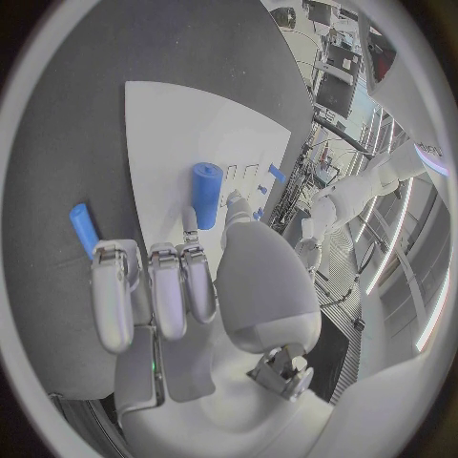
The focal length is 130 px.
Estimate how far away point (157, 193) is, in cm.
11.6
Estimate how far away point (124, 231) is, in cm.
10.9
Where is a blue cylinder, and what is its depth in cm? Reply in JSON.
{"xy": [207, 178], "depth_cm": 12.0}
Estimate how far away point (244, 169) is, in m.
0.21
